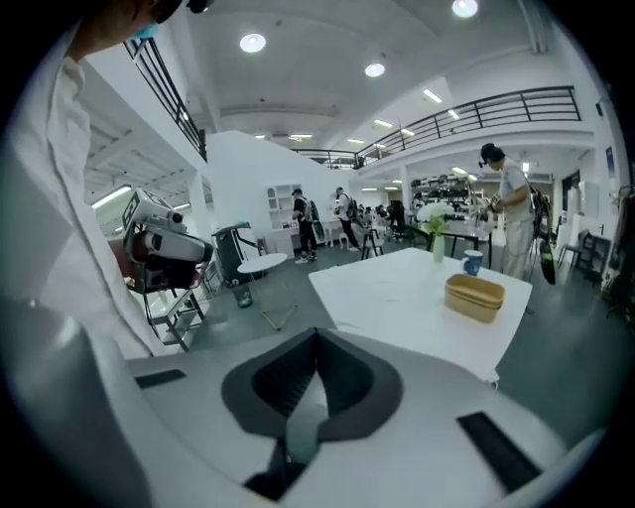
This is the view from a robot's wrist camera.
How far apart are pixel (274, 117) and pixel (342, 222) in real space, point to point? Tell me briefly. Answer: Close to 12 feet.
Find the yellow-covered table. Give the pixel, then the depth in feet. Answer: This photo doesn't show any yellow-covered table.
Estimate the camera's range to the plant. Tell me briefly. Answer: About 2 feet from the camera.
